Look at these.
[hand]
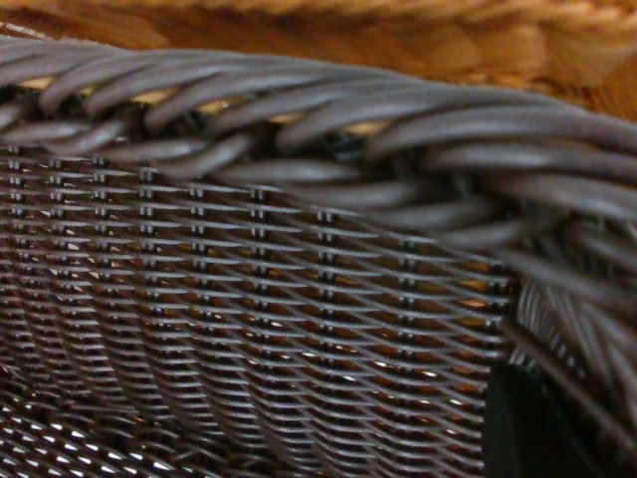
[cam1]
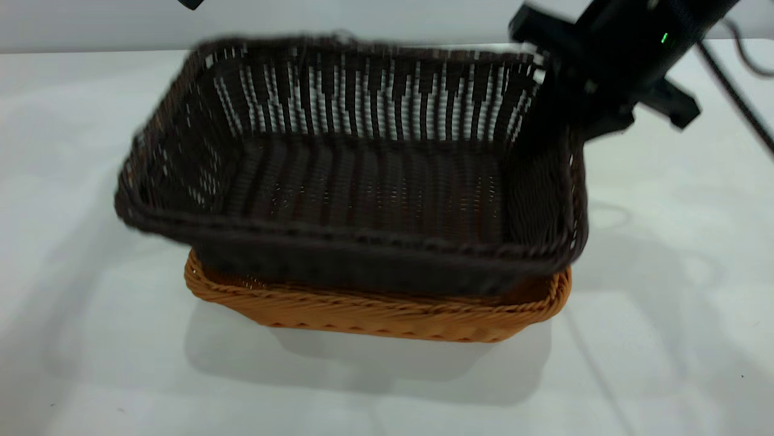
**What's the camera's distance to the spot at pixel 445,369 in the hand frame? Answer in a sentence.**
In camera coordinates, the spot at pixel 445,369 in the hand frame has a depth of 0.174 m.

